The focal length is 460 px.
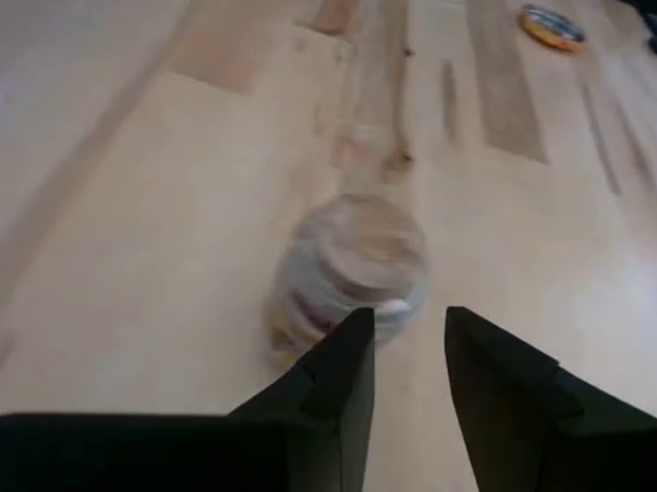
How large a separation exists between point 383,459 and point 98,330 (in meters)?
0.10

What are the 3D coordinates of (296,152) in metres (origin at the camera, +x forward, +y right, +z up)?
(0.214, -0.014, 0.044)

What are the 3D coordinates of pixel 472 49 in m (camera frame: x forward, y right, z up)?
(0.328, 0.106, 0.144)

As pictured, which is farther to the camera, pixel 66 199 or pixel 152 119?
pixel 152 119

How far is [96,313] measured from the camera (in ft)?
0.48

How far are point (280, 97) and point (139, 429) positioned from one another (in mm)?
220

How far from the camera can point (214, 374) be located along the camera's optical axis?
5.72 inches

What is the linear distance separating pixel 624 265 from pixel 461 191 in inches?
3.85

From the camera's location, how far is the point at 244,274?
169mm

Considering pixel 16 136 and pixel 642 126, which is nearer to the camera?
pixel 16 136

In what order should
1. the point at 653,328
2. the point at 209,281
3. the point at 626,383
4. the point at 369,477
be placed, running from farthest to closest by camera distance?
the point at 653,328, the point at 626,383, the point at 209,281, the point at 369,477

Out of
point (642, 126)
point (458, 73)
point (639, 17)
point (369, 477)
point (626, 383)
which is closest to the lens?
point (369, 477)

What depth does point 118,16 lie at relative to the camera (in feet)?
0.78

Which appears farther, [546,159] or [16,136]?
[546,159]

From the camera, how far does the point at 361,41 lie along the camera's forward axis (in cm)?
29.1

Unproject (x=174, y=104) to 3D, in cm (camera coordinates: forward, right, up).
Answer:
(21.2, -7.0, 6.5)

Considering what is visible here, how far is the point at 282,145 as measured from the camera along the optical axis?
0.706 ft

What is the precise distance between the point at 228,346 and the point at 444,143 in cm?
16.5

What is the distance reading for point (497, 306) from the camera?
0.19m

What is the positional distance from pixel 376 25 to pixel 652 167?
0.21 metres

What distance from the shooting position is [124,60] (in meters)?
0.22

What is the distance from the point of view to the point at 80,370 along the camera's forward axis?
0.447ft

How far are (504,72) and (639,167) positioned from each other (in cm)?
11.4
